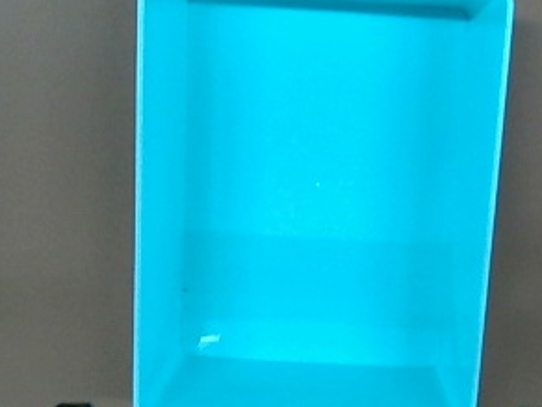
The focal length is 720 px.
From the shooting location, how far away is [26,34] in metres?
0.56

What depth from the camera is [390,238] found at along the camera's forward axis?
56.1 cm

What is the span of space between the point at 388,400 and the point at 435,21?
28.4cm

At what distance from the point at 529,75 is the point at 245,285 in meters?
0.28

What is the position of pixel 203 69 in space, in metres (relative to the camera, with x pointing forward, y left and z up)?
(0.549, 0.050, 0.101)

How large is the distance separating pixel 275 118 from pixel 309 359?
19.6cm

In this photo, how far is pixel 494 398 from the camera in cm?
57.9

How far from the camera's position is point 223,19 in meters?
0.54

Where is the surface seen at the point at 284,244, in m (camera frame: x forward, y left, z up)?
(0.571, -0.012, -0.032)

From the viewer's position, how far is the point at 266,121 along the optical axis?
1.812 ft

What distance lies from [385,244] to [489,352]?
124mm

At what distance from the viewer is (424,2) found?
49.7 cm

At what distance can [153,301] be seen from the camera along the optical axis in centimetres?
52.1

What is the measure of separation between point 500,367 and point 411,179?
0.17m

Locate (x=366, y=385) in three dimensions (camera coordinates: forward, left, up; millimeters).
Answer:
(552, -74, -139)

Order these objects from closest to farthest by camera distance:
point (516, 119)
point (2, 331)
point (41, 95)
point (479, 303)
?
point (479, 303) < point (516, 119) < point (41, 95) < point (2, 331)

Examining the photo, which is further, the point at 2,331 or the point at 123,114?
the point at 2,331

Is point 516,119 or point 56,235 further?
point 56,235

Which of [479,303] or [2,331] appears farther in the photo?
[2,331]

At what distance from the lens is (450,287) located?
21.79 inches

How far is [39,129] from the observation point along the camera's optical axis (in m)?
0.58

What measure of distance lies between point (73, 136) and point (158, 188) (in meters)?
0.10

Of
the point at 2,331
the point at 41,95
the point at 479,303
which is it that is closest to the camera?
the point at 479,303
